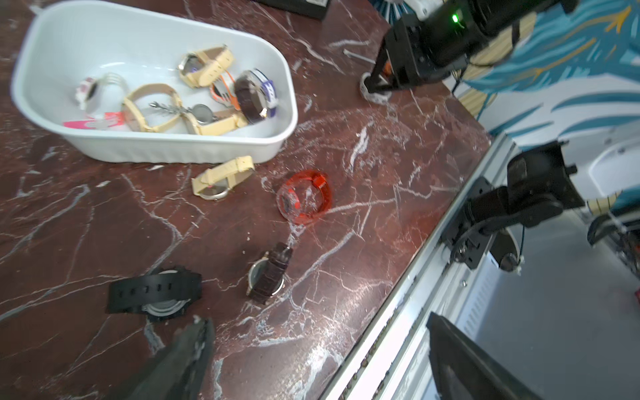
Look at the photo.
How far in front of the tool tip does the white storage box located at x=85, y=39 sit along the gripper's pointing direction, ignoring sideways offset in centimetres? No need to be exact.
=> 24 cm.
which way in the cam pic up or down so the jaws face the white storage box
=> Up.
Lateral shift needed to align the end effector with the white storage box in centimetres? No need to be exact.
=> 26 cm to the left.
